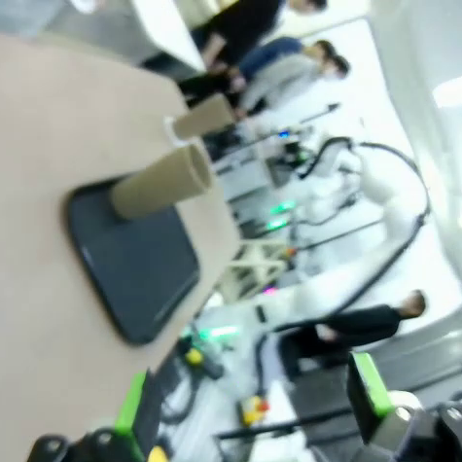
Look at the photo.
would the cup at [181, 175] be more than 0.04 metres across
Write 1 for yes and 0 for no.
1
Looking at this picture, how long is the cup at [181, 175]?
About 0.180 metres
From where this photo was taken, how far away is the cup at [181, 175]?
About 0.517 metres
